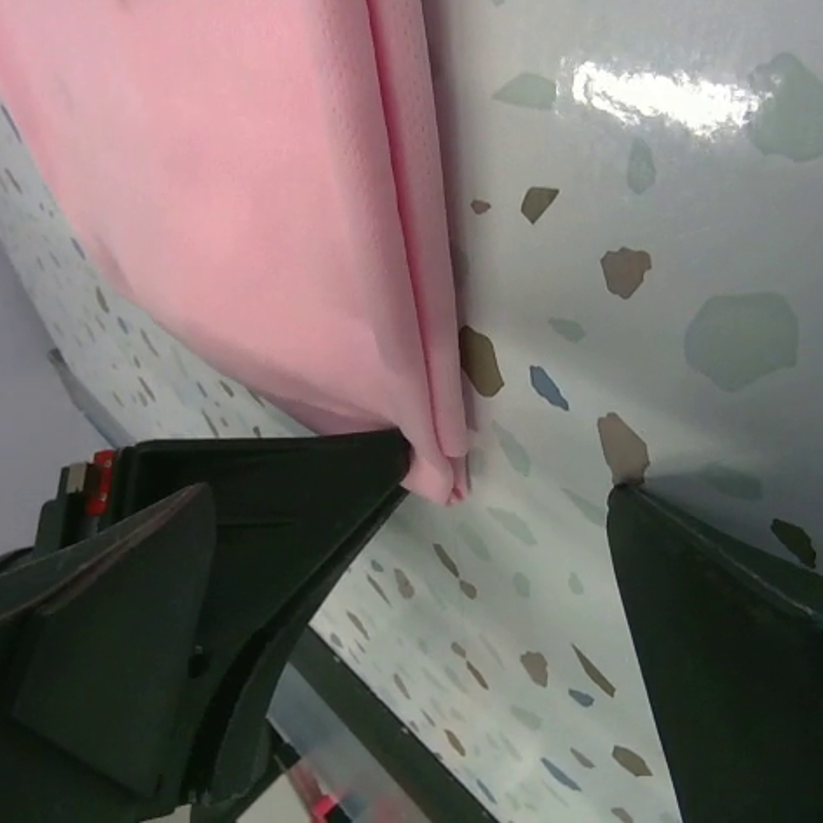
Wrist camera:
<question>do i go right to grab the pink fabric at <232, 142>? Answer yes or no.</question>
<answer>no</answer>
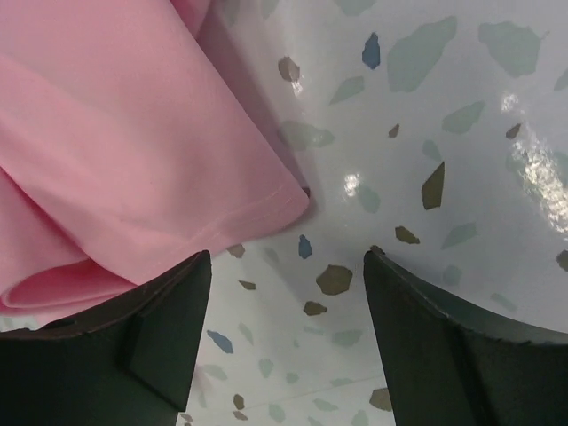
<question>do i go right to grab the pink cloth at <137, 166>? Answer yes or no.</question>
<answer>no</answer>
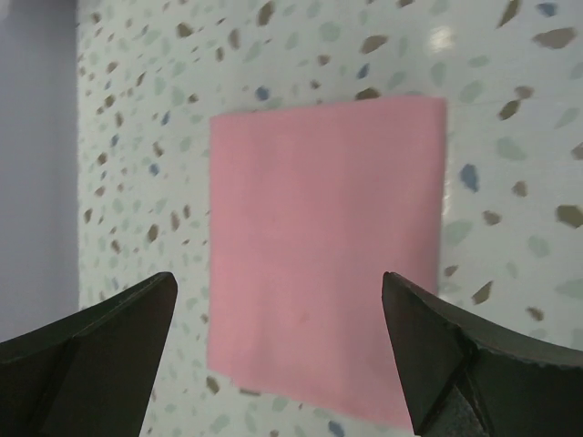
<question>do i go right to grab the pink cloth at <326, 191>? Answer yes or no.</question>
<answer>yes</answer>
